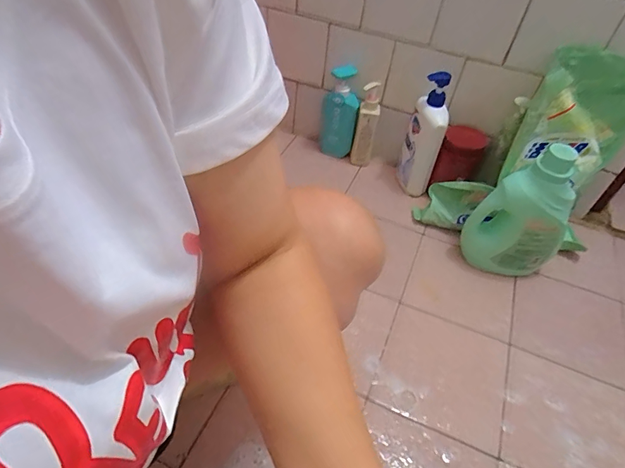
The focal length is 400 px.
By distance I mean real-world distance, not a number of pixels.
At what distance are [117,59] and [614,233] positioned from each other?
1010 millimetres

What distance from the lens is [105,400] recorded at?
17.5 cm

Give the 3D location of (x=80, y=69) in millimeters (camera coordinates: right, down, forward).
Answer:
(-88, -62, 154)

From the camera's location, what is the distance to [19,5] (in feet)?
0.454

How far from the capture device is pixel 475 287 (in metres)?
0.760

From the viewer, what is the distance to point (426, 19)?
0.749 meters

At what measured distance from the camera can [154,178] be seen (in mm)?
188

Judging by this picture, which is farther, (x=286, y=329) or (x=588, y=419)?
(x=588, y=419)

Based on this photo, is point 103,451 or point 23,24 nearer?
point 23,24

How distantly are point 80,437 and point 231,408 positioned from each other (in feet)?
1.408

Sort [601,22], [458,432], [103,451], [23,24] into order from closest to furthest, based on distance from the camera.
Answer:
[23,24] → [103,451] → [458,432] → [601,22]

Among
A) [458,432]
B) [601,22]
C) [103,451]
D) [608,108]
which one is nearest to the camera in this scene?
[103,451]

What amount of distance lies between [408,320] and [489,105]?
17.12 inches

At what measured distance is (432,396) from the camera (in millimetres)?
606

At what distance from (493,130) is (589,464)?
1.863ft

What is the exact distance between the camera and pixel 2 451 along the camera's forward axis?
0.135m

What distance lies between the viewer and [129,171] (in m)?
0.176

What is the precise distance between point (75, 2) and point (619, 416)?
79.8cm

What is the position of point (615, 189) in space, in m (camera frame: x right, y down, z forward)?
(0.615, -0.091, 0.820)

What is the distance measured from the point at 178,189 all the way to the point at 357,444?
7.43 inches

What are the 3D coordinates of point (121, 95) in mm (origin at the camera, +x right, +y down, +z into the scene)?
(-79, -57, 167)

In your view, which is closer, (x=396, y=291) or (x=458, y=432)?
(x=458, y=432)

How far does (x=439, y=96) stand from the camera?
0.788 meters
